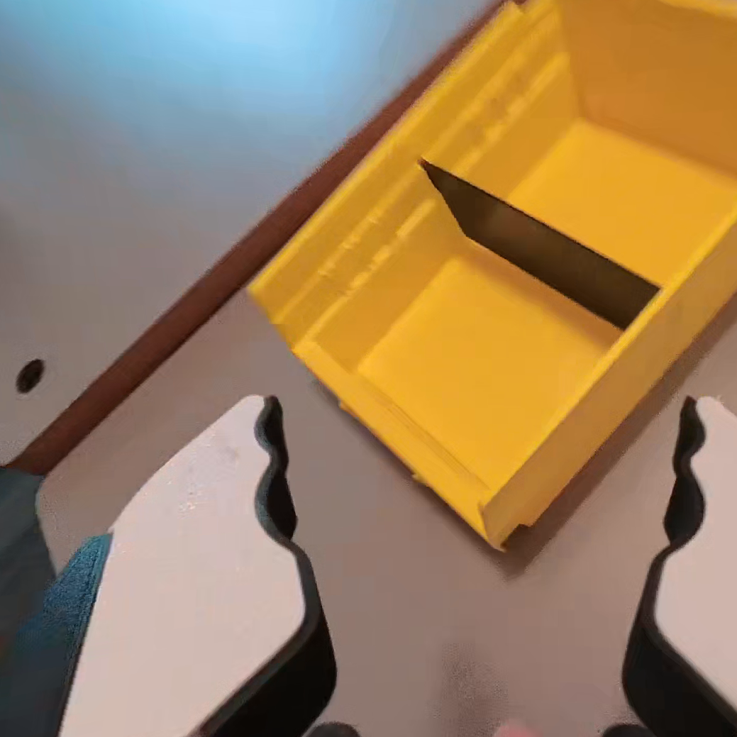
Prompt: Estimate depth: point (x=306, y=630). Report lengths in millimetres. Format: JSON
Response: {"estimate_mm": 71}

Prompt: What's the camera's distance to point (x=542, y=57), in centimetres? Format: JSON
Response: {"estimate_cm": 40.2}

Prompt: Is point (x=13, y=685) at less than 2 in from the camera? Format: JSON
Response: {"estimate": false}

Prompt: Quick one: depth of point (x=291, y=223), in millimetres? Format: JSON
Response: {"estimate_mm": 552}

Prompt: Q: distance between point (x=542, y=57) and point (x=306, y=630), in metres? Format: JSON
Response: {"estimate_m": 0.432}

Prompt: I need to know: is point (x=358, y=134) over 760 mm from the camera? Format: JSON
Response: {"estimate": false}

